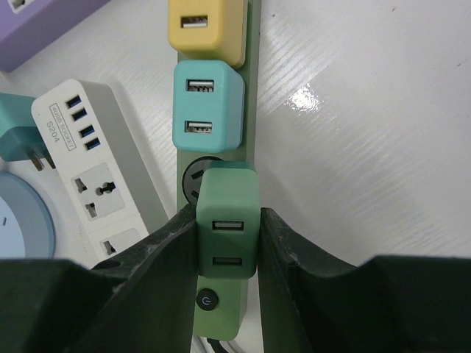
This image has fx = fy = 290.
If the picture were mirrored top-to-bottom, would the round socket located at 191,176 then sit nearer the bottom edge than the teal plug located at 207,107? no
If the gripper always grabs whichever remaining object is closest to the camera, would it grab the teal plug located at 207,107 later than the green power strip located at 220,323? no
Suppose a sound pulse were emitted from the camera. Which would it hit sooner, the yellow plug located at 207,29 or the round socket located at 191,176? the yellow plug
If you scatter-plot the objects' pixel coordinates on matplotlib's default y-up axes without inverting them, which of the yellow plug located at 207,29 or the round socket located at 191,176 is plotted lower? the yellow plug
